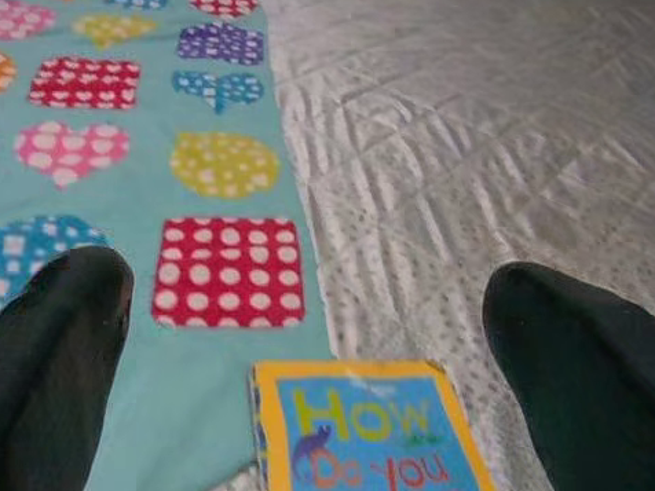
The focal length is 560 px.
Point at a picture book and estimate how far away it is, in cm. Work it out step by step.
Position in the image: (385, 471)
Endpoints: (263, 471), (487, 469)
Apparent size = √((487 − 263)² + (471 − 469)²) = 224 px
Real size ≈ 16.6 cm
Distance from the camera = focal length × real size / apparent size = 560 × 16.6 / 224 = 41.5 cm
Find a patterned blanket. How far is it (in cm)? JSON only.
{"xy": [74, 182], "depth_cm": 59.2}
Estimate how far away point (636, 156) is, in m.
0.803
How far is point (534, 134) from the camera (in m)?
0.807
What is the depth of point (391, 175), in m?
0.679
